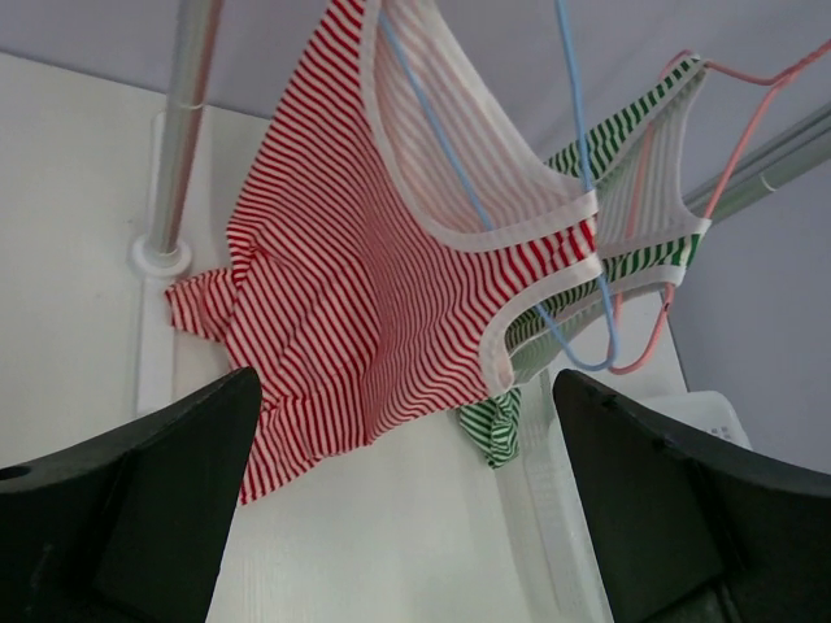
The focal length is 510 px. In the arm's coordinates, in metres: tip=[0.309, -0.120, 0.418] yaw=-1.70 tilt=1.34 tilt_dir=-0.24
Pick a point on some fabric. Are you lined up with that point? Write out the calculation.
Fabric: at (647, 260)
Spot straight below the gripper: (224, 500)
Error right in the image ≈ 0.204 m
Error up in the image ≈ 0.135 m
Image right, in the arm's axes = (cos(yaw), sin(yaw)) = (cos(-1.70), sin(-1.70)) = (-0.129, -0.992)
Image up, in the arm's axes = (-sin(yaw), cos(yaw)) = (0.992, -0.129)
Move = error right · image right + error up · image up = 0.204 · (-0.129, -0.992) + 0.135 · (0.992, -0.129) = (0.108, -0.220) m
New position = tip + move = (0.309, -0.120) + (0.108, -0.220) = (0.417, -0.340) m
Distance to move = √(0.108² + (-0.220)²) = 0.245 m
Lined up (within 0.02 m)? 0.245 ≥ 0.02, so no
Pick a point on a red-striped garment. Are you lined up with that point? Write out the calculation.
Red-striped garment: at (368, 295)
Spot straight below the gripper: (224, 500)
Error right in the image ≈ 0.089 m
Error up in the image ≈ 0.186 m
Image right, in the arm's axes = (cos(yaw), sin(yaw)) = (cos(-1.70), sin(-1.70)) = (-0.129, -0.992)
Image up, in the arm's axes = (-sin(yaw), cos(yaw)) = (0.992, -0.129)
Move = error right · image right + error up · image up = 0.089 · (-0.129, -0.992) + 0.186 · (0.992, -0.129) = (0.173, -0.112) m
New position = tip + move = (0.309, -0.120) + (0.173, -0.112) = (0.482, -0.232) m
Distance to move = √(0.173² + (-0.112)²) = 0.206 m
Lined up (within 0.02 m)? 0.206 ≥ 0.02, so no
